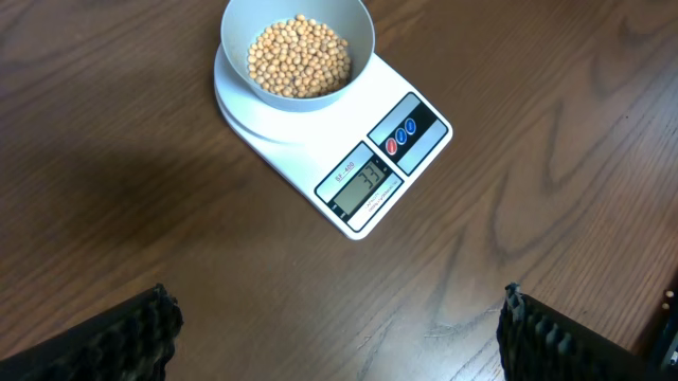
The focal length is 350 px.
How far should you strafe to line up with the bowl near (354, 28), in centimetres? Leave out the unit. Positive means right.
1.2
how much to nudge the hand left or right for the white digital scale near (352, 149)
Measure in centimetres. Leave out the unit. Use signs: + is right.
1.1
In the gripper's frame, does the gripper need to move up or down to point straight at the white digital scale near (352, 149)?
down
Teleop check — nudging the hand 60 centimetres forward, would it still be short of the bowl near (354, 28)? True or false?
false
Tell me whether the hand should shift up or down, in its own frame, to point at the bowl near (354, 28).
up
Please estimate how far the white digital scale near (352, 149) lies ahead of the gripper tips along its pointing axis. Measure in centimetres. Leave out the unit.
23.1
